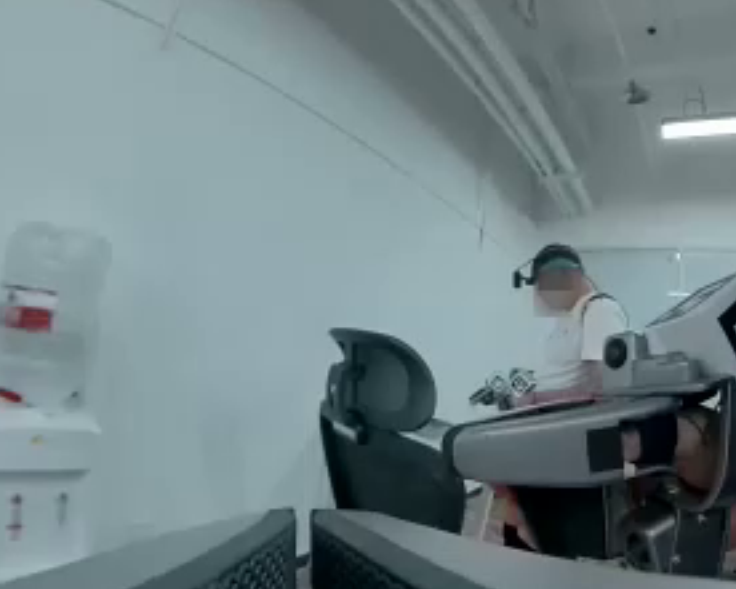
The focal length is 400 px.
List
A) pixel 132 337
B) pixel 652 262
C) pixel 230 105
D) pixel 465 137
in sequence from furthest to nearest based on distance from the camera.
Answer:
1. pixel 652 262
2. pixel 465 137
3. pixel 230 105
4. pixel 132 337

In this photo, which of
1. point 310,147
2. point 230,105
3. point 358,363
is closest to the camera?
point 358,363

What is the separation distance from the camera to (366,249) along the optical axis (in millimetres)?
1960

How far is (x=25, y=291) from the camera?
0.715 meters

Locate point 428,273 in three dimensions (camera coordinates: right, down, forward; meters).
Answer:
(0.352, -0.125, 2.365)

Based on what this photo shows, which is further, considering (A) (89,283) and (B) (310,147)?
(B) (310,147)

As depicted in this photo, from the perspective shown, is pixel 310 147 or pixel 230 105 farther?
pixel 310 147

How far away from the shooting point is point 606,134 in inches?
135.08

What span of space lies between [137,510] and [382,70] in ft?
7.807

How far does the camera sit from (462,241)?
106.17 inches

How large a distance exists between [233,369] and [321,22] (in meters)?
1.670

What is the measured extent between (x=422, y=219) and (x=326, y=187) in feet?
2.511

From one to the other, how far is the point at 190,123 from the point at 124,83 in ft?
0.872

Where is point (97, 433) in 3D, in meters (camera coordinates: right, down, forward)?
(-0.641, 0.337, 0.797)

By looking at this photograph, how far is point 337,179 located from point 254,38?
711 mm

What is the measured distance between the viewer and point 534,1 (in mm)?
2340

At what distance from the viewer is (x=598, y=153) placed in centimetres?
350.3

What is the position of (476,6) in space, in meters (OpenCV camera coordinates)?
(0.561, -1.388, 1.731)

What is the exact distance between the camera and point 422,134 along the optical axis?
236.5cm

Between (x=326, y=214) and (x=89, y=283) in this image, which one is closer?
(x=89, y=283)

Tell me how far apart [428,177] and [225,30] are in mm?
1412

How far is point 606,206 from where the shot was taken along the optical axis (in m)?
3.512

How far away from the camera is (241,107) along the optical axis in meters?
1.421
